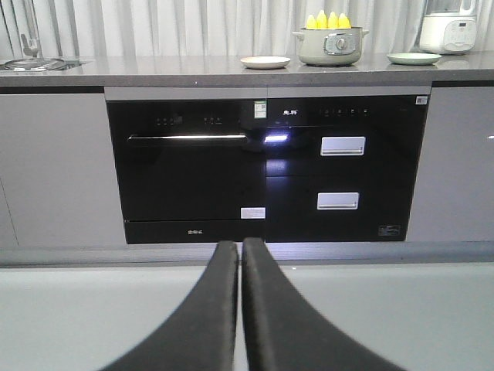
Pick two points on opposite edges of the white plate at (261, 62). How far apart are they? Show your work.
Real size ≈ 16.9 cm
Edge pixels: (242, 62), (288, 62)
Apparent size = 288 - 242 = 46 px
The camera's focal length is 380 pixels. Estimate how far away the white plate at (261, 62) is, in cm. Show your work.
Distance = focal length · real size / apparent size = 380 · 16.9 / 46 = 139.6 cm
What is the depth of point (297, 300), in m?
0.083
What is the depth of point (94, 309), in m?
1.404
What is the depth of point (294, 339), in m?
0.067
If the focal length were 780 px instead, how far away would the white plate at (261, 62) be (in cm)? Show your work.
Distance = focal length · real size / apparent size = 780 · 16.9 / 46 = 286.6 cm
